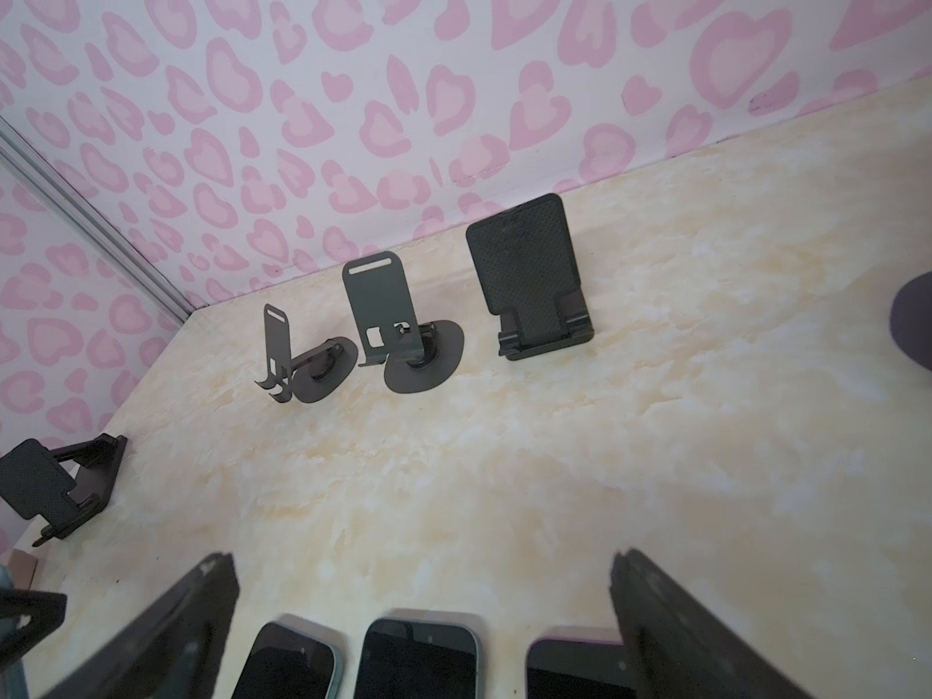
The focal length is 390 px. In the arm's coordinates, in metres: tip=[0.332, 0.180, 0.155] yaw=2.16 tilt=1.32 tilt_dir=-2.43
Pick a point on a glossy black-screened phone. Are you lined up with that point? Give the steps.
Glossy black-screened phone: at (569, 668)
Going straight down, the gripper lands at: (551, 681)
Error right in the image ~ 0.009 m
Error up in the image ~ 0.003 m
Image right, in the arm's axes = (cos(yaw), sin(yaw)) = (cos(2.16), sin(2.16)) = (-0.556, 0.831)
Image up, in the arm's axes = (-sin(yaw), cos(yaw)) = (-0.831, -0.556)
Move = error right * image right + error up * image up = 0.009 * (-0.556, 0.831) + 0.003 * (-0.831, -0.556) = (-0.007, 0.006) m
New position = tip + move = (0.332, 0.180) + (-0.007, 0.006) = (0.325, 0.186) m
Length of the move = sqrt((-0.007)**2 + 0.006**2) = 0.009 m
Lined up (within 0.02 m)? 0.009 < 0.02, so yes
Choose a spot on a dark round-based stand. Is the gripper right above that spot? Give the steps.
Dark round-based stand: at (409, 377)
Going straight down, the gripper lands at: (551, 681)
Error right in the image ~ -0.075 m
Error up in the image ~ 0.216 m
Image right, in the arm's axes = (cos(yaw), sin(yaw)) = (cos(2.16), sin(2.16)) = (-0.556, 0.831)
Image up, in the arm's axes = (-sin(yaw), cos(yaw)) = (-0.831, -0.556)
Move = error right * image right + error up * image up = -0.075 * (-0.556, 0.831) + 0.216 * (-0.831, -0.556) = (-0.138, -0.182) m
New position = tip + move = (0.332, 0.180) + (-0.138, -0.182) = (0.194, -0.002) m
Length of the move = sqrt((-0.138)**2 + (-0.182)**2) = 0.228 m
Lined up (within 0.02 m)? 0.228 >= 0.02, so no
